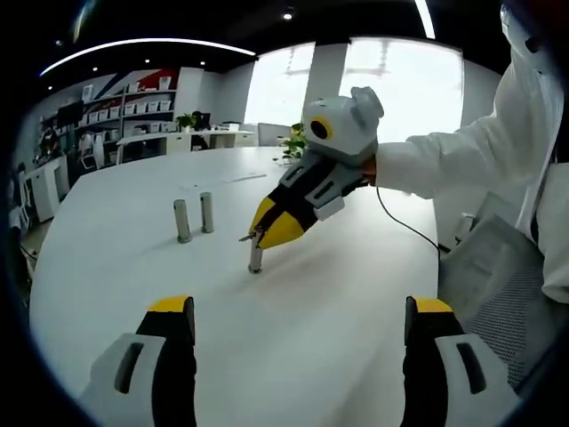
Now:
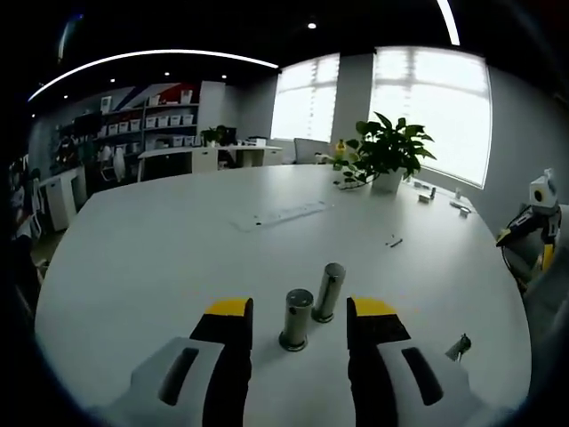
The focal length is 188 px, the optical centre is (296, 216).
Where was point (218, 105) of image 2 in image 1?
[195, 91]
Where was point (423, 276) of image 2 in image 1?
hidden
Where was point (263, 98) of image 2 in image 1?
[239, 84]
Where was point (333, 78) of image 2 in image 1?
[307, 66]
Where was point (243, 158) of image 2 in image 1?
[215, 143]
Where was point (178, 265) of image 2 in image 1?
[139, 208]
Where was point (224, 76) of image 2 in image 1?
[203, 63]
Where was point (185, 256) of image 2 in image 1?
[144, 203]
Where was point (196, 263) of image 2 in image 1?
[149, 206]
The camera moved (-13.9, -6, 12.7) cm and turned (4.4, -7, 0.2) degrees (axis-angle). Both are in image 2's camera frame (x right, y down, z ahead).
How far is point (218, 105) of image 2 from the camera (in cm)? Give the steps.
Same point in image 1: (195, 91)
Lens distortion: too large to triangulate
Depth ≈ 427.0 cm
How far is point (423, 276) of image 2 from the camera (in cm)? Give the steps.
Same point in image 1: hidden, so can't triangulate
Depth ≈ 24.6 cm
